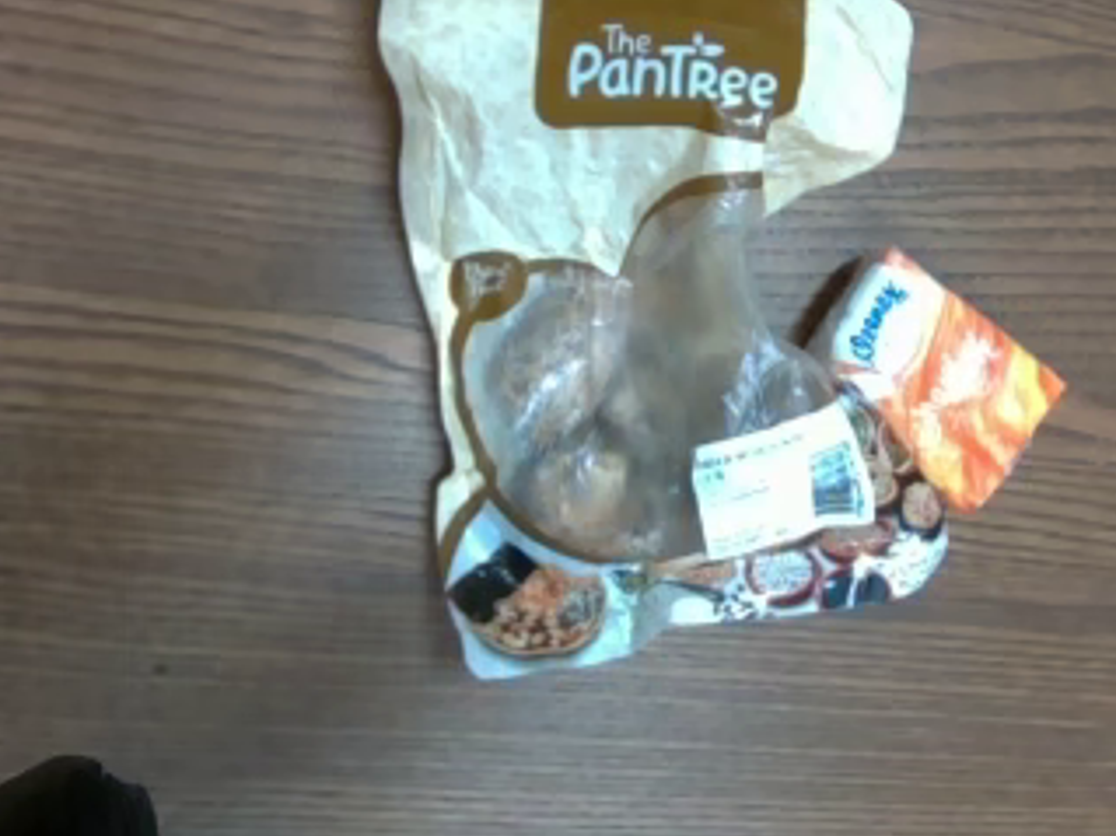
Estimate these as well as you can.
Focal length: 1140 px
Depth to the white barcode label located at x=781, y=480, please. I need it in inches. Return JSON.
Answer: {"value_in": 12.1}
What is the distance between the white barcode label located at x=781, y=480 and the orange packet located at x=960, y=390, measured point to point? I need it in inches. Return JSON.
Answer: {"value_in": 3.0}
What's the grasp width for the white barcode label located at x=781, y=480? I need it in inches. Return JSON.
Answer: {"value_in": 1.2}
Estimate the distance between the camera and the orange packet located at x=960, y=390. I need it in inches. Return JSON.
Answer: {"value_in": 13.8}
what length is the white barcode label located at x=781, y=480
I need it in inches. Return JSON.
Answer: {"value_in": 1.9}
